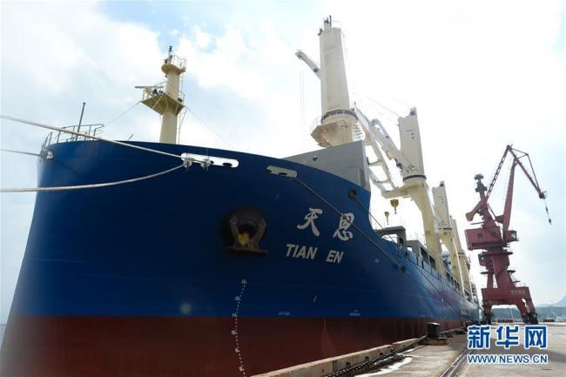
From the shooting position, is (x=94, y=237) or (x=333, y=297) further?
(x=333, y=297)

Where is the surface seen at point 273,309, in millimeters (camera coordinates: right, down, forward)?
(-219, 2897, 8211)

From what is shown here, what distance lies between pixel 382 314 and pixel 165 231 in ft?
26.2

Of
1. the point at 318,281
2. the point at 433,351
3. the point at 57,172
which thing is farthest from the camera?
the point at 433,351

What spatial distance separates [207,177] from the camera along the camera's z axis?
7.89 meters

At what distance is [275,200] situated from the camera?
857 centimetres

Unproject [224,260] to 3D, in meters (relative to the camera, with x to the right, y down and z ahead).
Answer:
(-1.32, 1.63, 7.73)

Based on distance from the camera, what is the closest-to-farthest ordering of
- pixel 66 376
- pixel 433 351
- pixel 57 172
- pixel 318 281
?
pixel 66 376 < pixel 57 172 < pixel 318 281 < pixel 433 351

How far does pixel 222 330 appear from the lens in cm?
753

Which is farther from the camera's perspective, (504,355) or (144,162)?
(504,355)

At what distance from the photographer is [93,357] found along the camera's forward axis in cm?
654

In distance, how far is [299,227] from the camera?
8844 millimetres

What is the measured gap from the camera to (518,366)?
835 cm

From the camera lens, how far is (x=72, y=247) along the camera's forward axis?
270 inches

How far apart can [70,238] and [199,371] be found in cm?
379

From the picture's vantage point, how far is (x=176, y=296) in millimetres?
7203

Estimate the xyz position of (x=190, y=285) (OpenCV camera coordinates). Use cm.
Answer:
(-199, 207, 735)

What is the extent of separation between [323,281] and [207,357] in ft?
11.5

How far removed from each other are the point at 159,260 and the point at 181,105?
10.7 m

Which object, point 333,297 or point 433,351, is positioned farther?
point 433,351

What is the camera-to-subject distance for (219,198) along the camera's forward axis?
7938 millimetres

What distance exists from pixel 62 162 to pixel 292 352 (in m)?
6.86

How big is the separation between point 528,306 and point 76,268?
160ft
